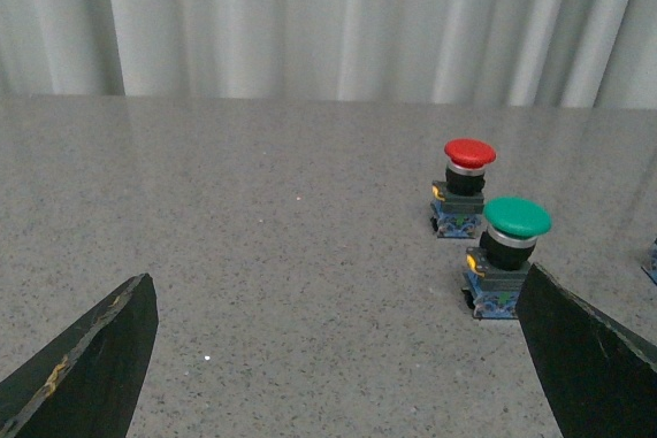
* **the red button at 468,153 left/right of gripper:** Right.
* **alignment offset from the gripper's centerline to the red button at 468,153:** Right 12.7 centimetres; down 8.4 centimetres.
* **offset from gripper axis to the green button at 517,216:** Right 12.7 centimetres; down 8.5 centimetres.
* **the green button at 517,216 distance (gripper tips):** 21.4 centimetres.
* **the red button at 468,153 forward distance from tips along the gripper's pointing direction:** 23.4 centimetres.
